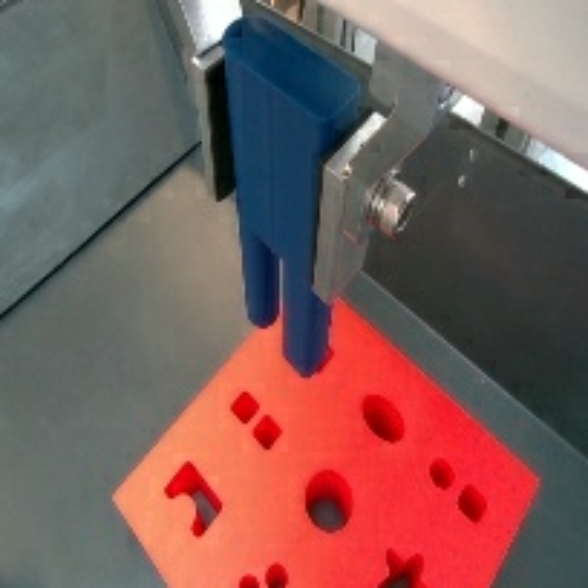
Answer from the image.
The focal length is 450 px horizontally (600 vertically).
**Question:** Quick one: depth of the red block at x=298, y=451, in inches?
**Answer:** 13.8 inches

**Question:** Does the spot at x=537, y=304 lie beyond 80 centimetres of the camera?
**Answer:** no

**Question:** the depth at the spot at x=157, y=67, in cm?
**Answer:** 56.9 centimetres

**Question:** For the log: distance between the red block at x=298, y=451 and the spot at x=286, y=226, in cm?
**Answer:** 24.1 centimetres

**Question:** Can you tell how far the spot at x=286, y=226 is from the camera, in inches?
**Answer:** 5.3 inches

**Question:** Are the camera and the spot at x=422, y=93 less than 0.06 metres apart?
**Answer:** no

